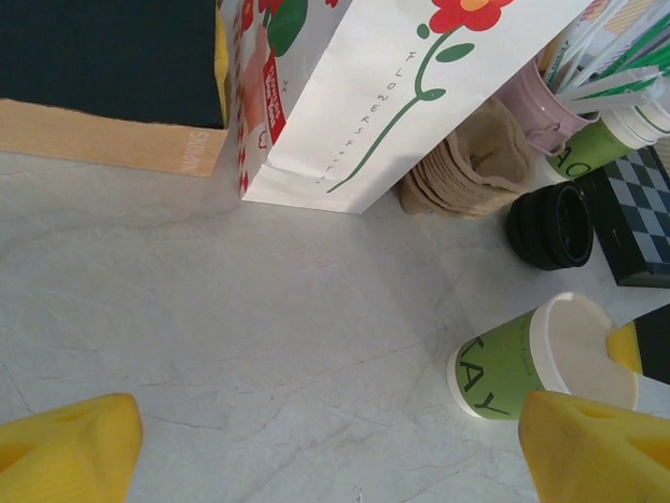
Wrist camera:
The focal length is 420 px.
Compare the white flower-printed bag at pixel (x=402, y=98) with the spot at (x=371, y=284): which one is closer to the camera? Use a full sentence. Looking at the white flower-printed bag at pixel (x=402, y=98) and the spot at (x=371, y=284), the camera sits closer to the white flower-printed bag at pixel (x=402, y=98).
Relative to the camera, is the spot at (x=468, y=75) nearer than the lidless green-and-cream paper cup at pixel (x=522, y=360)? Yes.
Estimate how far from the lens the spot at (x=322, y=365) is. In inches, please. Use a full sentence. The camera sees the spot at (x=322, y=365) at a depth of 12.1 inches.
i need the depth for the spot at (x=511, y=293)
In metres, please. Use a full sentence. The distance from the camera to the spot at (x=511, y=293) is 0.437 metres.
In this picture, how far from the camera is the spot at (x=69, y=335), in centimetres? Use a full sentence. Measured from the camera, the spot at (x=69, y=335) is 24.0 centimetres away.
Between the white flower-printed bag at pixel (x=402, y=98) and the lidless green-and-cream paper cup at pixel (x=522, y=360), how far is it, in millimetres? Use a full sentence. The segment joining the lidless green-and-cream paper cup at pixel (x=522, y=360) and the white flower-printed bag at pixel (x=402, y=98) has a length of 185 millimetres.
